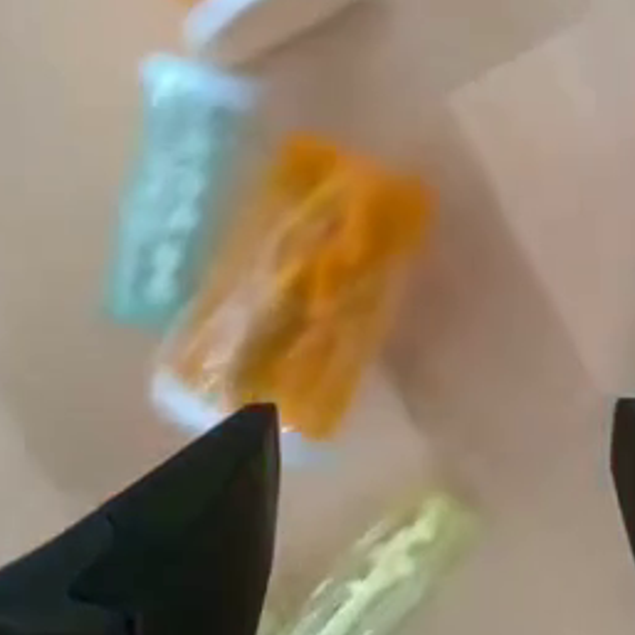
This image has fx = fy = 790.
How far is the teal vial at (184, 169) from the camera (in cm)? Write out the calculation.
Physical span: about 6.4 cm
Edge pixels: (158, 328), (203, 60)
Span in the image = sqrt((203 - 158)^2 + (328 - 60)^2) = 272 px
Depth = focal length * physical span / span in the image = 790 * 6.4 / 272 = 18.6 cm
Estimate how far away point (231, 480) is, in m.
0.078
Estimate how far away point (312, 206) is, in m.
0.173
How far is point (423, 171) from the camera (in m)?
0.205
